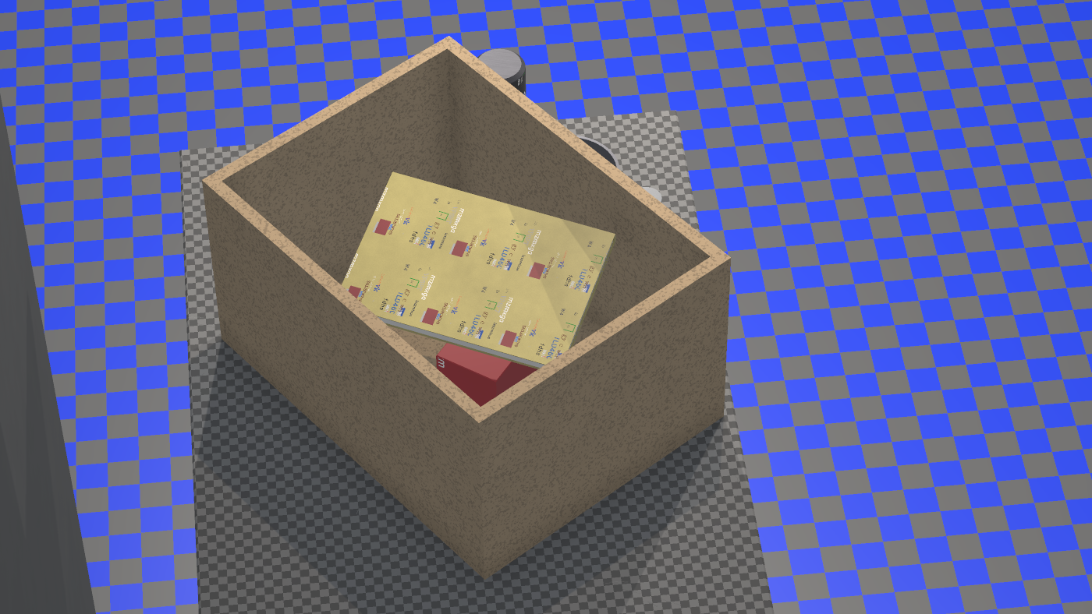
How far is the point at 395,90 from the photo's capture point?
310.6 cm

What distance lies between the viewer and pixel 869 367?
4302 millimetres

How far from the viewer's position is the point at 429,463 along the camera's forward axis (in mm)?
2924

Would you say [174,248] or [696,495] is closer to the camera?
[696,495]

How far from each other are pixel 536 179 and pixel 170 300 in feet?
4.531

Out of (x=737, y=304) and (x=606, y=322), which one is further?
(x=737, y=304)

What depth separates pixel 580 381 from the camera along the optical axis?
2.874 metres

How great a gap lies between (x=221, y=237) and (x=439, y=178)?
29.0 cm

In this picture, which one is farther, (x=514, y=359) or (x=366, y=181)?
(x=366, y=181)

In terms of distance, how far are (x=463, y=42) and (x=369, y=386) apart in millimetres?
1863

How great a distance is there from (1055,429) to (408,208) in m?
1.453

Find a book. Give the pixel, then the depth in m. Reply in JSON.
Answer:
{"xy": [477, 271], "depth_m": 2.998}

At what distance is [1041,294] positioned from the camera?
4.389 meters

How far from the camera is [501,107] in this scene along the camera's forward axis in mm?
3098

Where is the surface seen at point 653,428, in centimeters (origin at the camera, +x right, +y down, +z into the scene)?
(10.0, 11.3, 301.1)

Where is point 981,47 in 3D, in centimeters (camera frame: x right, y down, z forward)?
(63.9, -38.0, 472.7)

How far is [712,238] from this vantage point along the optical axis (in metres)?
4.469

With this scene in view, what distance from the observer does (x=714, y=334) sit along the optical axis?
2.989 meters
